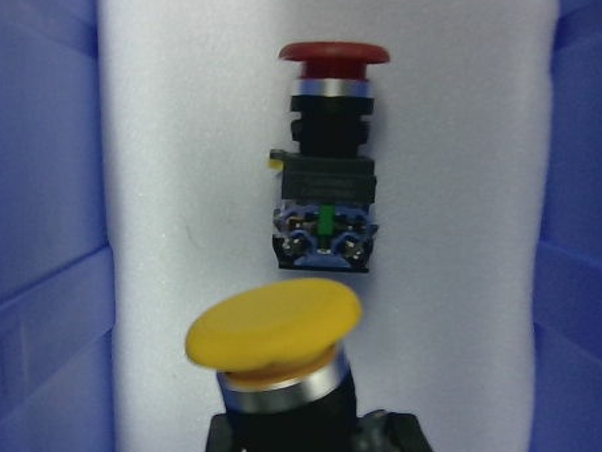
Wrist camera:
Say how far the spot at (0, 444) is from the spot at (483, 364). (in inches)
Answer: Somewhere around 7.0in.
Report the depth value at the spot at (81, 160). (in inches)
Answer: Close to 8.6in.
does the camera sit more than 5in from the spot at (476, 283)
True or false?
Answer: True.
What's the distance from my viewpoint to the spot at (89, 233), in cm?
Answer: 22.4cm, roughly.
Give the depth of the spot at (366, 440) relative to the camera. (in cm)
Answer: The camera is 14.1cm from the spot at (366, 440).
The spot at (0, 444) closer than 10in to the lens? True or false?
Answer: True.
